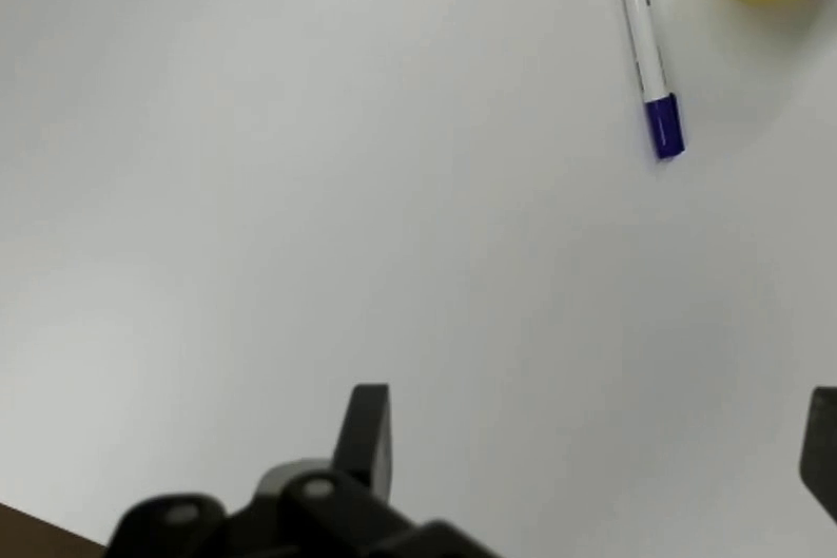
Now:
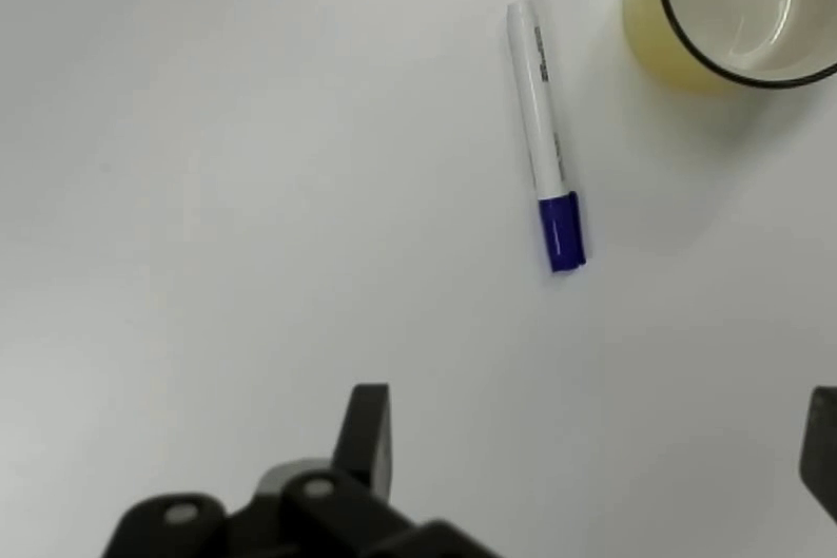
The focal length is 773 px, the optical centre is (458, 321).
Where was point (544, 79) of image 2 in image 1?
[647, 4]
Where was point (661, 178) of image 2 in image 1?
[741, 77]
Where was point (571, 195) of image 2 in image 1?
[671, 96]
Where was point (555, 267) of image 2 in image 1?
[660, 155]
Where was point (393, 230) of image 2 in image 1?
[530, 136]
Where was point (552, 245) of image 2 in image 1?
[658, 136]
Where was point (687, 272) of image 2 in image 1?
[764, 152]
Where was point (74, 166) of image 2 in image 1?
[275, 105]
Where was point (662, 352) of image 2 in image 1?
[746, 219]
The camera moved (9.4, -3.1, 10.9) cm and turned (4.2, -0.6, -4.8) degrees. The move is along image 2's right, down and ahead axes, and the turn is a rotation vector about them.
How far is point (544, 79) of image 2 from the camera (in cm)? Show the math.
Match in image 1: (647, 4)
Lens distortion: small
Without the rotation = (647, 4) rotated by (-4.2, 0.6, 4.8) degrees = (674, 84)
Shift in x = 674 - 544 = 130 px
Pixels from centre = 674 - 458 = 216 px
Depth = (focal length * move right - pixels from centre * move ahead) / shift = (773 * 9.4 - 216 * 10.9) / 130 = (7266.2 - 2354.4) / 130 = 4911.8 / 130 = 37.8 cm
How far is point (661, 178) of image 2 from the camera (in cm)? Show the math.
Match in image 1: (741, 77)
Lens distortion: small
Without the rotation = (741, 77) rotated by (-4.2, 0.6, 4.8) degrees = (762, 161)
Shift in x = 762 - 661 = 101 px
Pixels from centre = 762 - 458 = 304 px
Depth = (focal length * move right - pixels from centre * move ahead) / shift = (773 * 9.4 - 304 * 10.9) / 101 = (7266.2 - 3313.6) / 101 = 3952.6 / 101 = 39.1 cm
